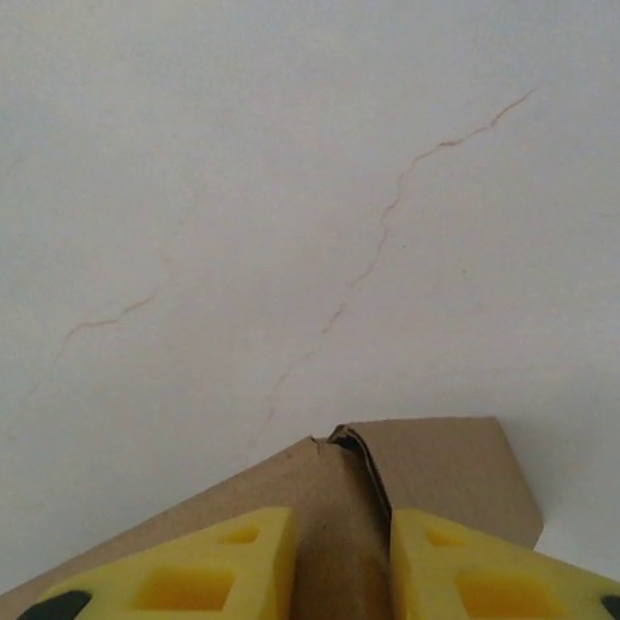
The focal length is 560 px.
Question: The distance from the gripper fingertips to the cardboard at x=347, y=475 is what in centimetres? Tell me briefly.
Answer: I'd put it at 1.1 centimeters.

